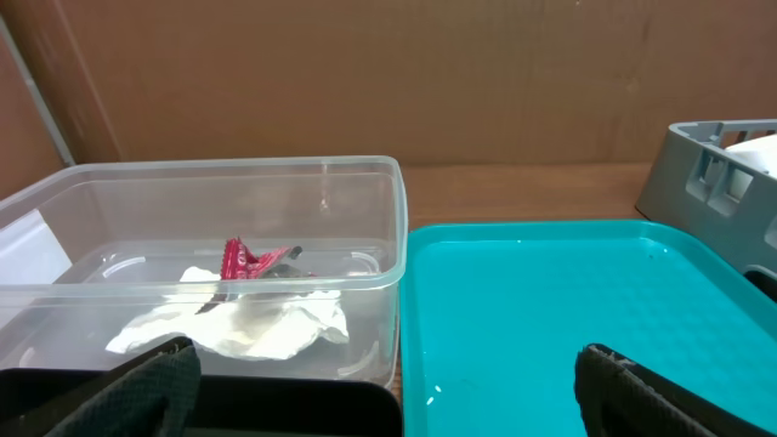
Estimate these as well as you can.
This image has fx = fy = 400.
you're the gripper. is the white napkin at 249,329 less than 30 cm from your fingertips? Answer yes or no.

yes

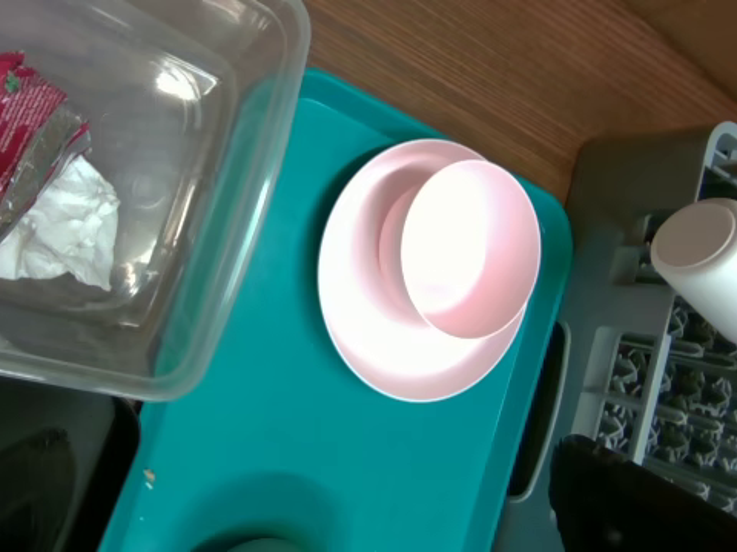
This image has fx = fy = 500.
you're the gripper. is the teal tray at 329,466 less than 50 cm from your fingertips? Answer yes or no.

yes

